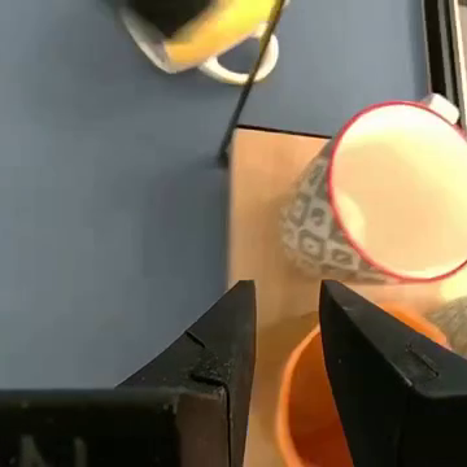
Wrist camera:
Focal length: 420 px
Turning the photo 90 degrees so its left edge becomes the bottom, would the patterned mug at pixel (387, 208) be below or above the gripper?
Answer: above
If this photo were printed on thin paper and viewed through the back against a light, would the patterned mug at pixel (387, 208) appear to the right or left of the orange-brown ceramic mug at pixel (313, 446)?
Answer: left
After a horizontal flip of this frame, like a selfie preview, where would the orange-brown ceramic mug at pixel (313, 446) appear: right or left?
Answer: left
